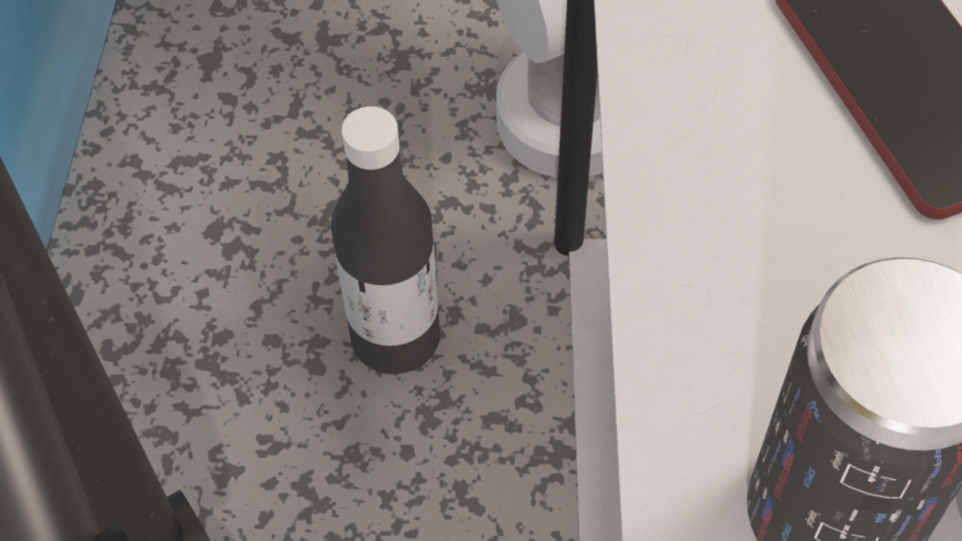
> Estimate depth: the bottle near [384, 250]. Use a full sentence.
From where the picture was taken, the bottle near [384, 250] is about 893 millimeters away.
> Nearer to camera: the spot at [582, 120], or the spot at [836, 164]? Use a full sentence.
Looking at the spot at [582, 120] and the spot at [836, 164], what sits nearer the lens is the spot at [836, 164].
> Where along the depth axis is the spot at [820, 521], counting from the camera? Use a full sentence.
The range from the camera to the spot at [820, 521] is 556 millimeters.
